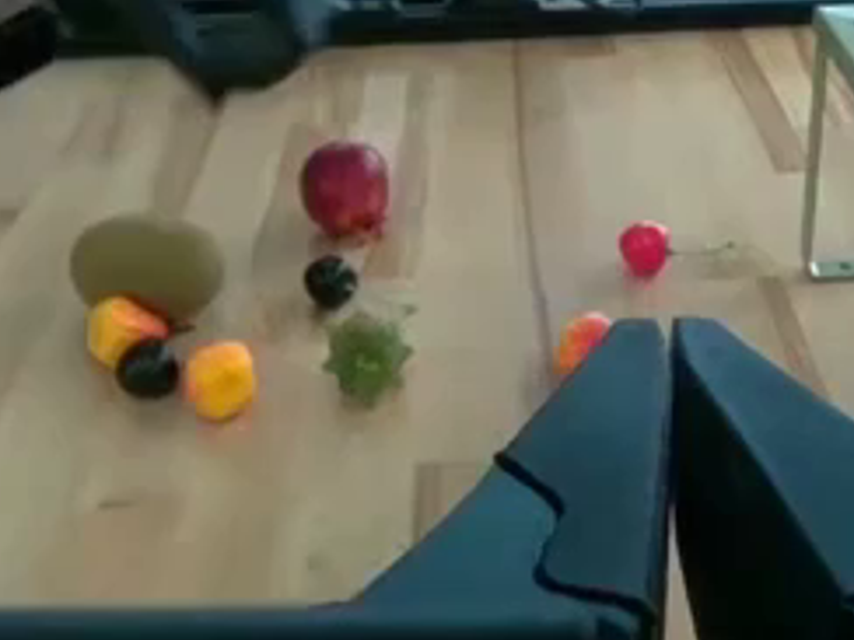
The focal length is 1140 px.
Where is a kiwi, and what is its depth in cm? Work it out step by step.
Position in the image: (148, 260)
Opposite edges: (76, 248), (219, 282)
Size in the image = √((219 - 76)² + (282 - 248)²) = 147 px
True size ≈ 6.6 cm
Depth = focal length × true size / size in the image = 1140 × 6.6 / 147 = 51.2 cm
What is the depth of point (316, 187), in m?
0.58
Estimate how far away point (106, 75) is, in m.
0.76
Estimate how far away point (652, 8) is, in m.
0.81
